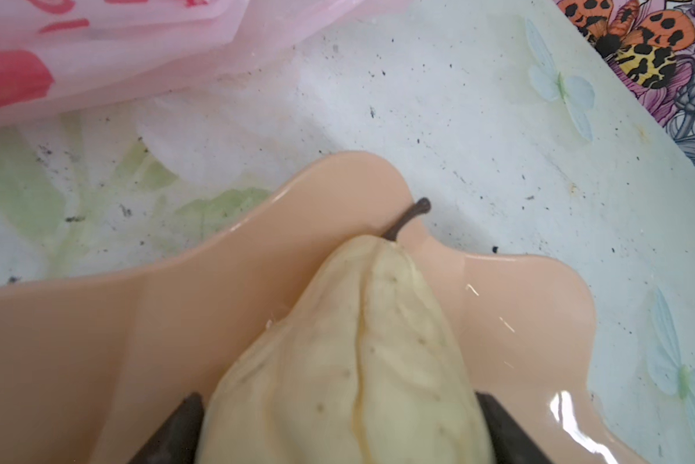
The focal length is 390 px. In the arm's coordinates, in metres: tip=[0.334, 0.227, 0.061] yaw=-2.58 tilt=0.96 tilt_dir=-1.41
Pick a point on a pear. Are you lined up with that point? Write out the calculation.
Pear: pixel (351, 386)
Going straight down, the gripper lands at: (332, 418)
Offset right in the image ≈ -0.013 m, after correcting for the viewing angle (in raw pixels, the point is right of the landing spot)
Offset up in the image ≈ 0.008 m
Image right, in the arm's axes = (cos(yaw), sin(yaw)) = (cos(-2.58), sin(-2.58)) = (-0.846, -0.533)
Image up, in the arm's axes = (-sin(yaw), cos(yaw)) = (0.533, -0.846)
Move = offset right * image right + offset up * image up = -0.013 * (-0.846, -0.533) + 0.008 * (0.533, -0.846) = (0.015, 0.000) m
Target = tip + move = (0.334, 0.227) + (0.015, 0.000) = (0.349, 0.227) m
Length of the move = sqrt(0.015^2 + 0.000^2) = 0.015 m
Lined up (within 0.02 m)? 0.015 < 0.02, so yes
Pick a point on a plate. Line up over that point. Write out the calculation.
Plate: pixel (1, 368)
Going straight down, the gripper lands at: (332, 418)
Offset right in the image ≈ -0.066 m
Offset up in the image ≈ 0.011 m
Image right, in the arm's axes = (cos(yaw), sin(yaw)) = (cos(-2.58), sin(-2.58)) = (-0.846, -0.533)
Image up, in the arm's axes = (-sin(yaw), cos(yaw)) = (0.533, -0.846)
Move = offset right * image right + offset up * image up = -0.066 * (-0.846, -0.533) + 0.011 * (0.533, -0.846) = (0.062, 0.026) m
Target = tip + move = (0.334, 0.227) + (0.062, 0.026) = (0.396, 0.253) m
Length of the move = sqrt(0.062^2 + 0.026^2) = 0.067 m
Lined up before moving (within 0.02 m)? 0.067 >= 0.02, so no
